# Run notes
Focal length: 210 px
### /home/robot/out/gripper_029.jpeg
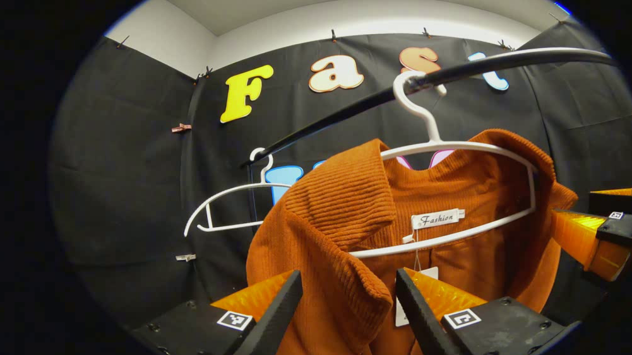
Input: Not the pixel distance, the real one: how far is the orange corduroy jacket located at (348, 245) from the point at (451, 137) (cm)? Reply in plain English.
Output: Straight-line distance, the orange corduroy jacket located at (348, 245) to the point at (451, 137): 75.8 centimetres.
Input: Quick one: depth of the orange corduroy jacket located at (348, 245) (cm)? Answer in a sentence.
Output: The camera sees the orange corduroy jacket located at (348, 245) at a depth of 13.3 centimetres.
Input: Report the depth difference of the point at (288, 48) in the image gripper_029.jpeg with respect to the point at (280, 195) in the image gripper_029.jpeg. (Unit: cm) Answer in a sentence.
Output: Along the viewing axis, the point at (288, 48) in the image gripper_029.jpeg lies beyond the point at (280, 195) in the image gripper_029.jpeg by 13.1 centimetres.
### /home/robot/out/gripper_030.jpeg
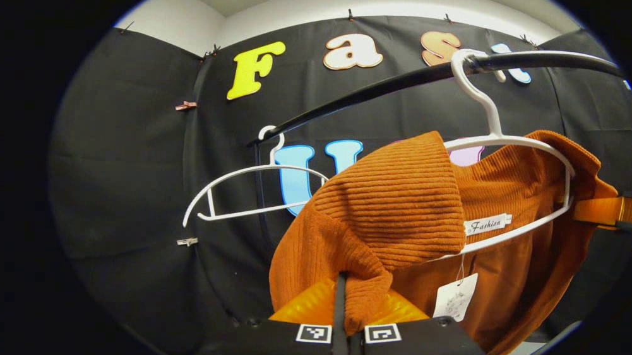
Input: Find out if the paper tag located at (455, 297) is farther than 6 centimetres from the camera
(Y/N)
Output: Y
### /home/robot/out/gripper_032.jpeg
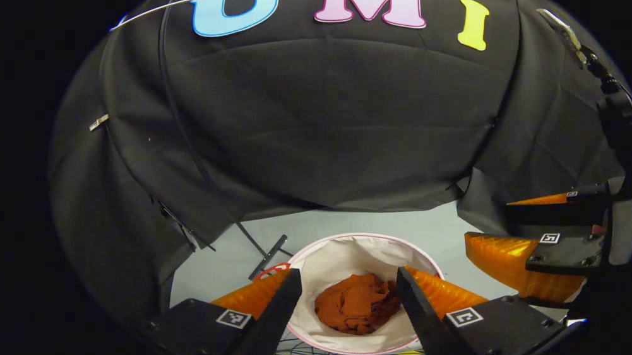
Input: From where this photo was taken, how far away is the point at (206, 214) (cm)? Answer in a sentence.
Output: Relative to the camera, the point at (206, 214) sits at a depth of 92.5 centimetres.
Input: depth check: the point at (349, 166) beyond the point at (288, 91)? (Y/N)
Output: Y
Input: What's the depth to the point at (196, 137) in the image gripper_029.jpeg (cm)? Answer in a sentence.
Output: Judging by eye, the point at (196, 137) in the image gripper_029.jpeg is 92.4 centimetres from the camera.
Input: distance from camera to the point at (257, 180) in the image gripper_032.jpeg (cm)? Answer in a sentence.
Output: Seen from the camera, the point at (257, 180) in the image gripper_032.jpeg lies at a depth of 79.9 centimetres.
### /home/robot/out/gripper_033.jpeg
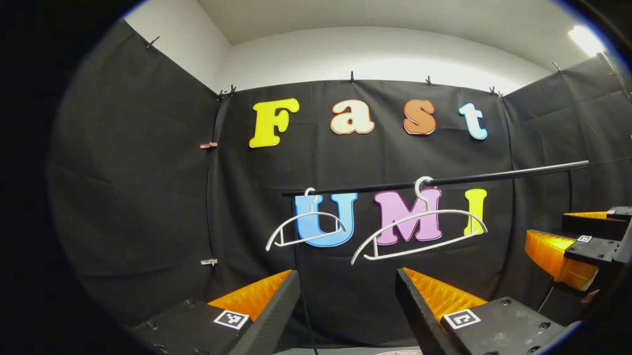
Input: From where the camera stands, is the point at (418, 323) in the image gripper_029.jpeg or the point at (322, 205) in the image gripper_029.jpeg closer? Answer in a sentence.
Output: Of the point at (322, 205) in the image gripper_029.jpeg and the point at (418, 323) in the image gripper_029.jpeg, the one nearer the lens is the point at (418, 323) in the image gripper_029.jpeg.
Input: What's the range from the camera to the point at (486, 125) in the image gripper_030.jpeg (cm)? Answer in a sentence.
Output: The distance from the camera to the point at (486, 125) in the image gripper_030.jpeg is 54.5 centimetres.
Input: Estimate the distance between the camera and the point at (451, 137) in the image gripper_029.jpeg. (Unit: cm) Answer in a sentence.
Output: Looking through the camera, the point at (451, 137) in the image gripper_029.jpeg is about 64.6 centimetres away.
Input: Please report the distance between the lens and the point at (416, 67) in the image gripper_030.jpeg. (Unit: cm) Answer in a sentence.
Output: From the lens, the point at (416, 67) in the image gripper_030.jpeg is about 62.9 centimetres away.
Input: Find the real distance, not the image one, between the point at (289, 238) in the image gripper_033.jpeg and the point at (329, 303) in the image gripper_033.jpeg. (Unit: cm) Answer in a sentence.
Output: Measured point to point, the point at (289, 238) in the image gripper_033.jpeg and the point at (329, 303) in the image gripper_033.jpeg are 46.0 centimetres apart.
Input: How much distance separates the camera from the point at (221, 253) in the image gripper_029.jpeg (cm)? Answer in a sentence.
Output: The camera sees the point at (221, 253) in the image gripper_029.jpeg at a depth of 81.8 centimetres.
